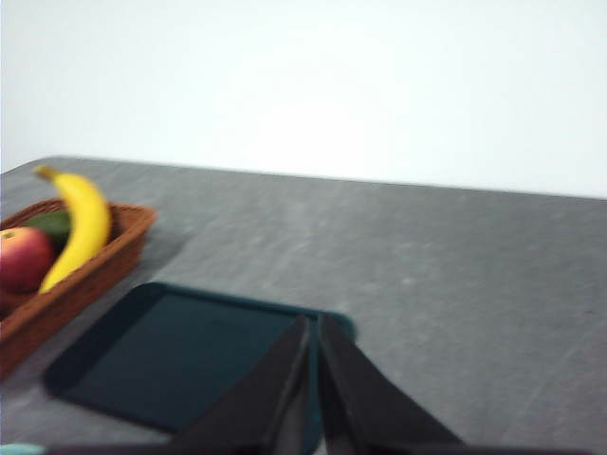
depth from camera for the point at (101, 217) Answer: That's 53.2 centimeters.
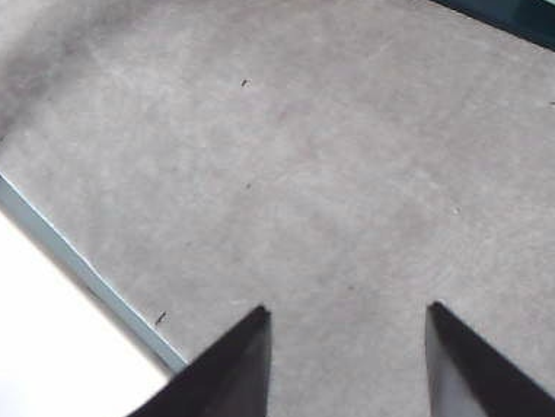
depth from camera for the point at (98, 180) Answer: That's 45.8 centimeters.
